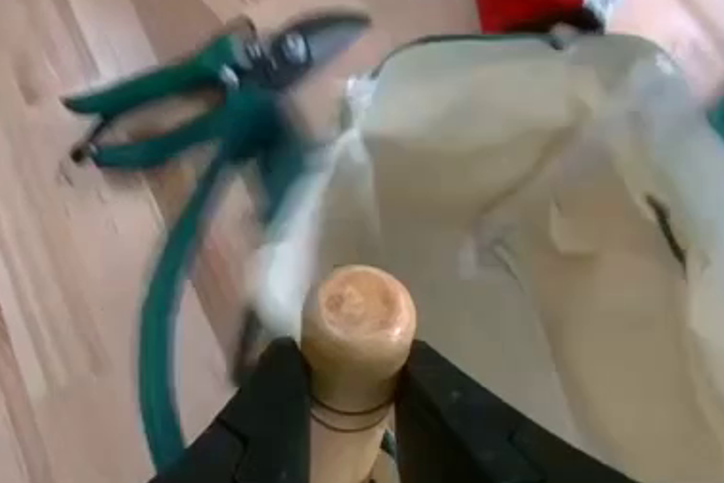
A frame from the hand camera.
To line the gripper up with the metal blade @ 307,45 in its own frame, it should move 0.7 centimeters left and 4.5 centimeters up.
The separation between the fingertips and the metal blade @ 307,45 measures 26.8 centimeters.
